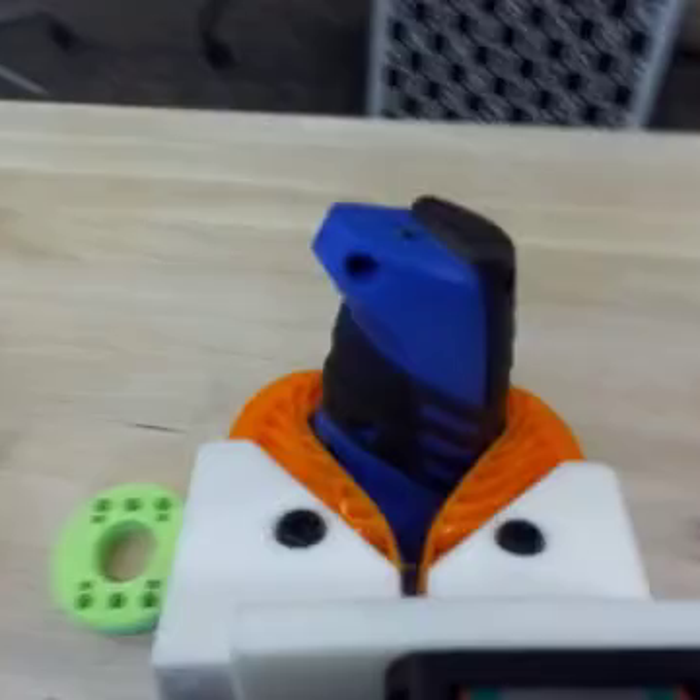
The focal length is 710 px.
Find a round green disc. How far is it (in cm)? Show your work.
Location: (137, 508)
Opposite edges: (97, 628), (129, 484)
Apparent size = √((129 − 97)² + (628 − 484)²) = 148 px
True size ≈ 8.5 cm
Depth = focal length × true size ÷ apparent size = 710 × 8.5 ÷ 148 = 40.8 cm
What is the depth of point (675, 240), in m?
0.560
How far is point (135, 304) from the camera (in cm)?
54.9
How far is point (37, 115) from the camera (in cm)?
66.9
